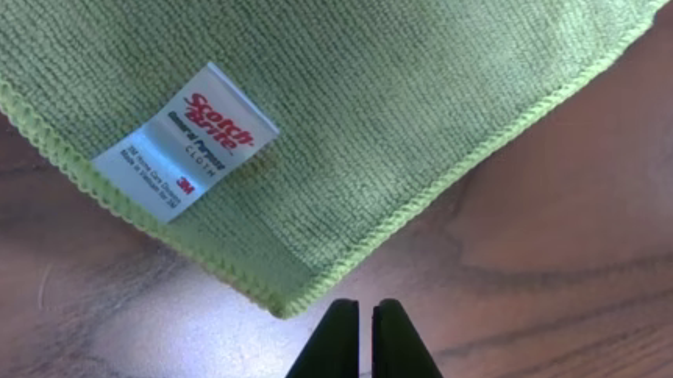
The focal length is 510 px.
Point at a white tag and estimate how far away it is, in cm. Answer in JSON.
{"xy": [206, 133], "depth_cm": 10.8}
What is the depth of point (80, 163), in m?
0.10
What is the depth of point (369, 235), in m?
0.13
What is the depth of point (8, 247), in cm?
11.3
